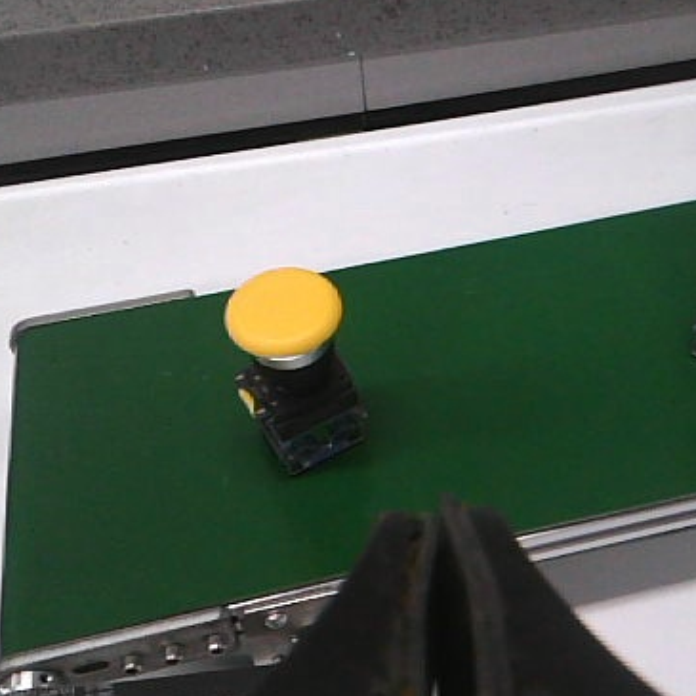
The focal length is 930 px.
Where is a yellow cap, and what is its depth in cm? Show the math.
Pixel: (285, 313)
Opposite edges: (225, 312), (342, 312)
Size in the image = 342 - 225 = 117 px
True size ≈ 3.8 cm
Distance from the camera = focal length · true size / size in the image = 930 · 3.8 / 117 = 30.2 cm
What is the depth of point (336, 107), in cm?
58.1
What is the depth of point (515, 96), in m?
0.600
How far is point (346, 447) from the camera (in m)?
0.357
